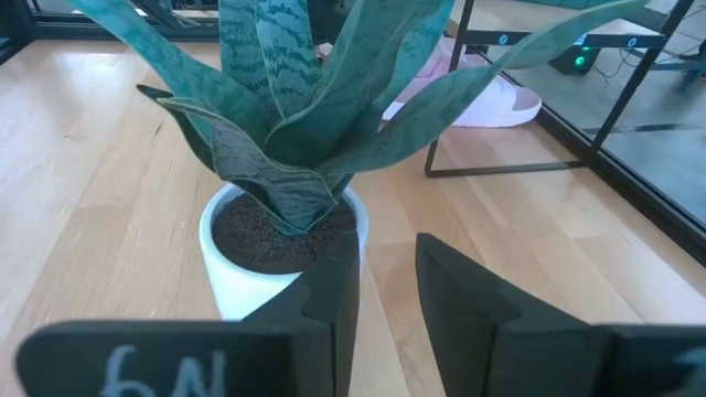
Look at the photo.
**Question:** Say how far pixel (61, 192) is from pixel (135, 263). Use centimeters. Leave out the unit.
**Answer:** 11.9

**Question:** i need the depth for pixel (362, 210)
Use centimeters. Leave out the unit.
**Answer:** 21.8

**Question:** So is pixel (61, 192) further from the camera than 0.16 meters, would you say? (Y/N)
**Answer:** Y

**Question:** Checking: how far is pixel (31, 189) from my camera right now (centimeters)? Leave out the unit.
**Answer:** 31.2

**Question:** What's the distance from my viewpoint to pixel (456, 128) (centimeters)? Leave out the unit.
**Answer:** 45.7

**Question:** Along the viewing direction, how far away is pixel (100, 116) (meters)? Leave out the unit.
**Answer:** 0.409

